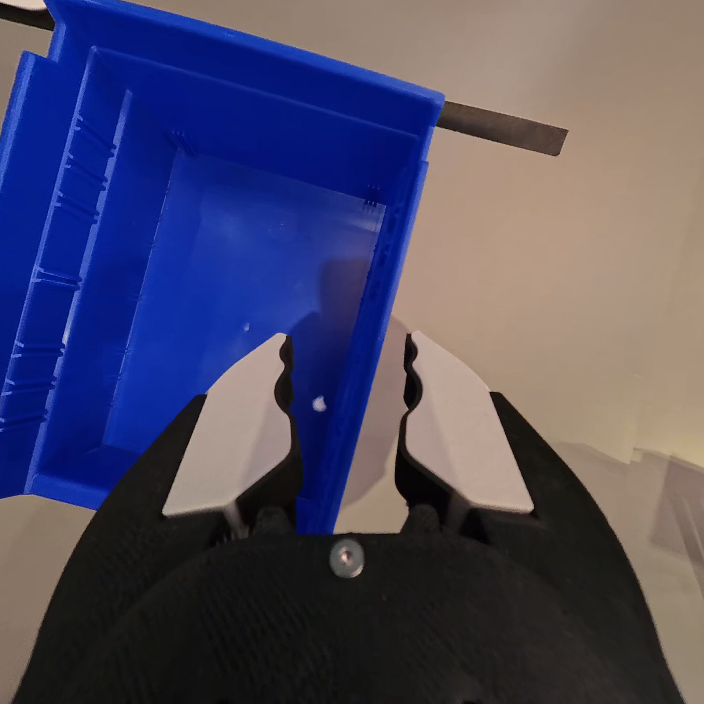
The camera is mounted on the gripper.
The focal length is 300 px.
[request] Need depth of pixel [127, 443] from the camera.
[reply] 9.9 in from the camera.
[request] Pixel [127, 443] from pixel [514, 278], distance?
[reply] Estimated: 14.3 in.
[request] Distance, pixel [637, 162] to pixel [575, 133]?
[reply] 2.4 in or so.
[request] Pixel [638, 274] to pixel [598, 163], how far?
[reply] It's about 4.0 in.
[request] So how much further back is pixel [638, 274] than pixel [442, 432], then?
[reply] The gap is 7.0 in.
[request] From this vantage point, how far off is pixel [514, 278]?
[reply] I'd say 10.1 in.
[request] Compute the depth of pixel [575, 133] in camera coordinates.
[reply] Estimated at 10.1 in.
[request] Is pixel [637, 162] at less than 20 in from the camera? Yes or no?
[reply] Yes
